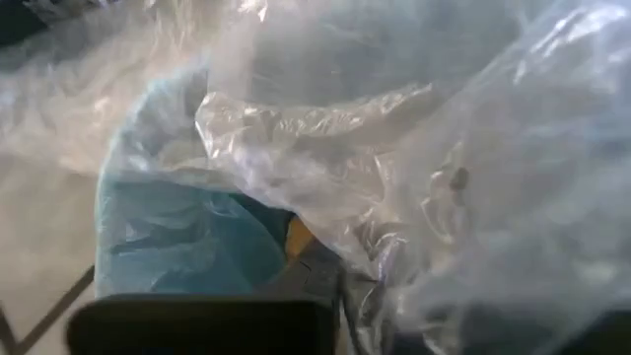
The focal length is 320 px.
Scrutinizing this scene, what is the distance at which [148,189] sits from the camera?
0.123m

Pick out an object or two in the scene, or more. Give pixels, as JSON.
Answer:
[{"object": "clear wrap", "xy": [370, 281]}]

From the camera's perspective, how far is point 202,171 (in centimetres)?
11.9

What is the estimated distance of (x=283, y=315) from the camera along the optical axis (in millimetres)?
35

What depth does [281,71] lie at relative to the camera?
0.428ft

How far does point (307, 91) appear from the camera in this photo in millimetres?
131

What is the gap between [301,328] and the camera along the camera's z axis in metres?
0.035

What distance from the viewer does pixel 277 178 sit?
0.113 metres
